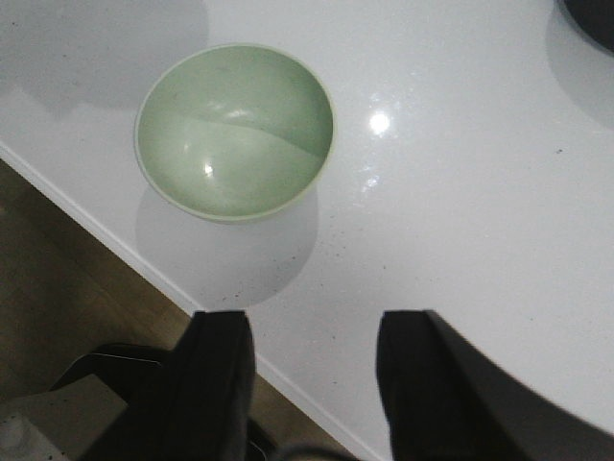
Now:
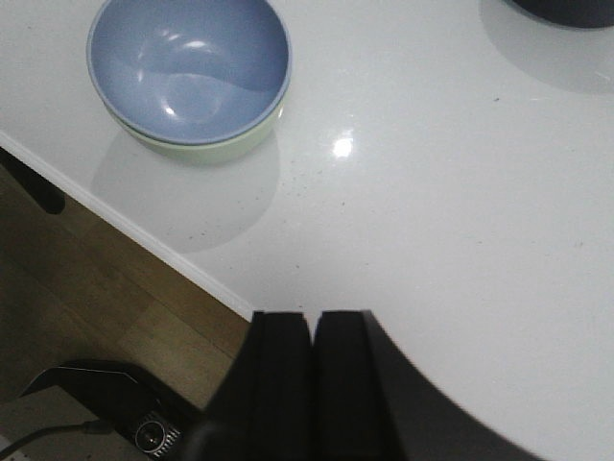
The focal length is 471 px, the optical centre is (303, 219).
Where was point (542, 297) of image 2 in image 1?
[591, 382]
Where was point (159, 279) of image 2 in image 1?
hidden
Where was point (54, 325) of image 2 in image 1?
[91, 308]
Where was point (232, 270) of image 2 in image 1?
[266, 336]
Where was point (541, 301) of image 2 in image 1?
[590, 386]
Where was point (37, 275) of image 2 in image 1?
[75, 258]
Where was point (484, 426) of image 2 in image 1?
on the gripper
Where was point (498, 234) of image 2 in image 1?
[548, 309]
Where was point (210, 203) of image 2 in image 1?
[246, 261]
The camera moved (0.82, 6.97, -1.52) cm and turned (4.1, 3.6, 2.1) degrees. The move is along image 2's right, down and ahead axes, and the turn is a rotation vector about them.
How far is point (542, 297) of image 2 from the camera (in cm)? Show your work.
In image 1: (591, 382)
Lens distortion: small
Corrected for the turn = (591, 382) rotated by (-4.1, -3.6, -2.1) degrees = (565, 404)
Disparity in y = 404 - 297 = 107 px
Pixels from centre = 404 - 219 = 185 px
Depth = (focal length * move down - pixels from centre * move ahead) / disparity = (471 * 6.97 - 185 * (-1.52)) / 107 = (3282.87 - (-281.2)) / 107 = 3564.07 / 107 = 33.3 cm
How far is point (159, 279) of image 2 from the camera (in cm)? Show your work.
In image 1: hidden, so can't triangulate
Depth ~ 117.2 cm
